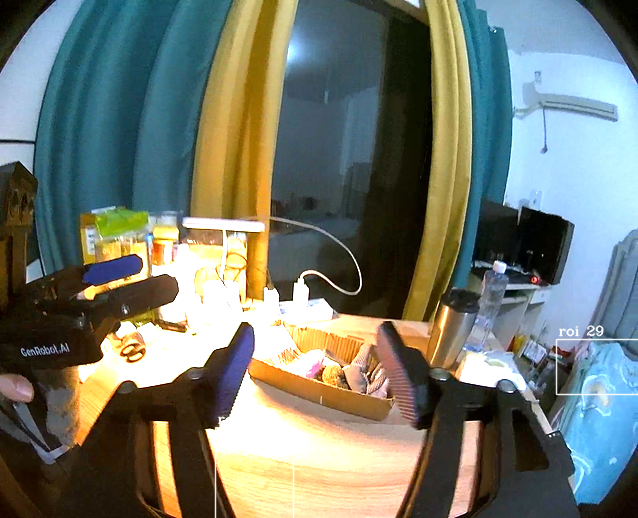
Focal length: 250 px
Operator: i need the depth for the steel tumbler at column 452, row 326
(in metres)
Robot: 0.408
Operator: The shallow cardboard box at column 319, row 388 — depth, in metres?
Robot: 0.339
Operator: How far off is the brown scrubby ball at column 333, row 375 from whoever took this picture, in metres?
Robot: 0.356
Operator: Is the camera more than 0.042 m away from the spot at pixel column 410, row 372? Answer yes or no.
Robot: yes
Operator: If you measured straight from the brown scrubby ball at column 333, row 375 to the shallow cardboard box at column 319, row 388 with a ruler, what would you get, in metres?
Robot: 0.031
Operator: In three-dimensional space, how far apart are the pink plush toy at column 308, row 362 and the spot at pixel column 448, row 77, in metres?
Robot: 1.167
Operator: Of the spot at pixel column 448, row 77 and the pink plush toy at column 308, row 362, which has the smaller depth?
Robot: pink plush toy at column 308, row 362
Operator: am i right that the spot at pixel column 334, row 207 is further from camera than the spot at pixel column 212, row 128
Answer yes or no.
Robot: yes
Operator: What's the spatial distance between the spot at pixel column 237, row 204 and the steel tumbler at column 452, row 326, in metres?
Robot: 0.666
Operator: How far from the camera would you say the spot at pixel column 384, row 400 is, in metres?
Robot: 0.302
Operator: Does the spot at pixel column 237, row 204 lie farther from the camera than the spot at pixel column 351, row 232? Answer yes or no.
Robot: no
